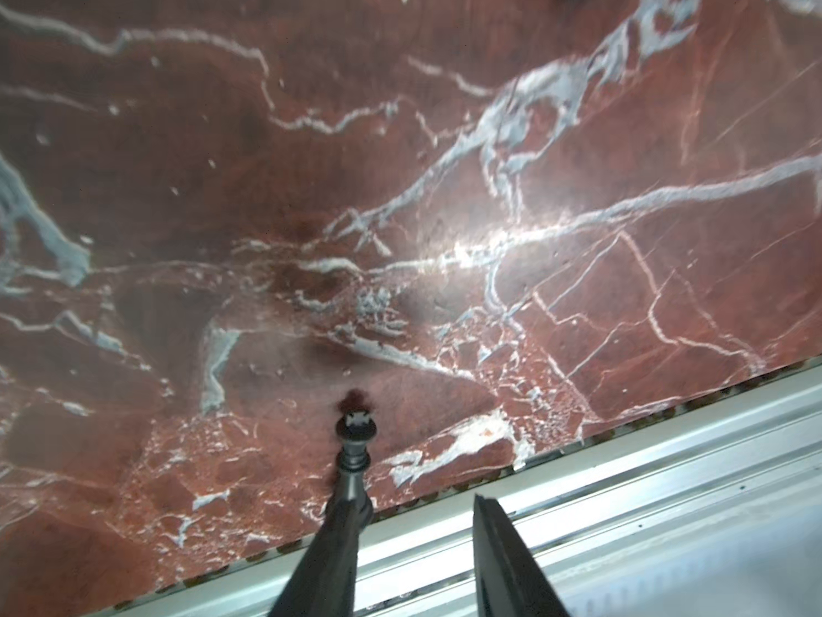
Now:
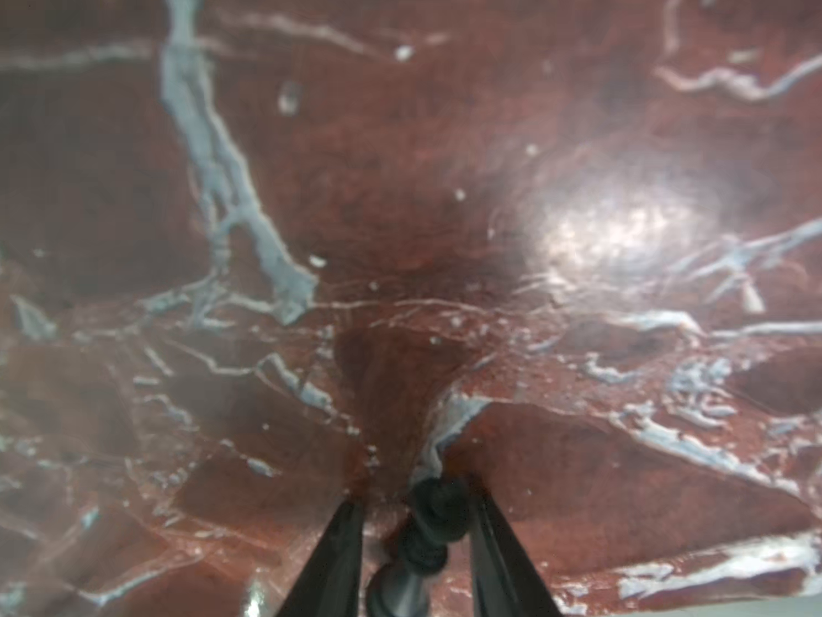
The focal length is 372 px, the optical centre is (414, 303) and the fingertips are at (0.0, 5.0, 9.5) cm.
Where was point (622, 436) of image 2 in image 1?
[343, 349]
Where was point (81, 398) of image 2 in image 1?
out of view
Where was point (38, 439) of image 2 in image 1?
out of view
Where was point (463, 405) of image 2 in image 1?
[223, 338]
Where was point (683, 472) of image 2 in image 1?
[394, 372]
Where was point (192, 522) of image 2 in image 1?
[22, 472]
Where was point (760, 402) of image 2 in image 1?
[419, 316]
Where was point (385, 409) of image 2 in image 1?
[166, 346]
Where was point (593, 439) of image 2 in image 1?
[324, 354]
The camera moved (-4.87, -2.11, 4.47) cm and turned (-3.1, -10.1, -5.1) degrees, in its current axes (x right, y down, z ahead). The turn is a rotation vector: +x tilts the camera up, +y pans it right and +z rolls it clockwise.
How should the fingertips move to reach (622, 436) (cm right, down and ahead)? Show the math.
Same point in image 1: (343, 349)
Lens distortion: small
With the camera's turn undone = (343, 349) rotated by (3.1, 10.1, 5.1) degrees = (407, 325)
Disparity in x = 407 - 622 = -215 px
Pixels from centre = 407 - 414 = -7 px
Depth = (focal length * move right - pixels from centre * move ahead) / disparity = (372 * (-4.87) - (-7) * 4.47) / (-215) = (-1811.64 - (-31.29)) / (-215) = -1780.35 / (-215) = 8.3 cm
Right of the camera ~ 4.6 cm
Down from the camera ~ 2.8 cm
Offset = (right, down, depth) - fingertips = (4.6, 2.8, 8.3) - (0.0, 5.0, 9.5) = (4.6, -2.2, -1.2) cm
If I closed now, would that point be between the fingertips? no
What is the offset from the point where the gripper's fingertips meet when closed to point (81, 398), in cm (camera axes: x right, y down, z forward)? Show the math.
Same point in image 1: out of view, so can't triangulate
Depth ~ 7.9 cm
Right of the camera = (x - centre x) * depth / focal length = (81 - 414) * 7.9 / 372 = -7.1 cm
Down from the camera = (y - centre y) * depth / focal length = (398 - 303) * 7.9 / 372 = 2.0 cm
Offset = (right, down, depth) - fingertips = (-7.1, 2.0, 7.9) - (0.0, 5.0, 9.5) = (-7.1, -3.0, -1.6) cm
If I closed now, would that point be between the fingertips? no
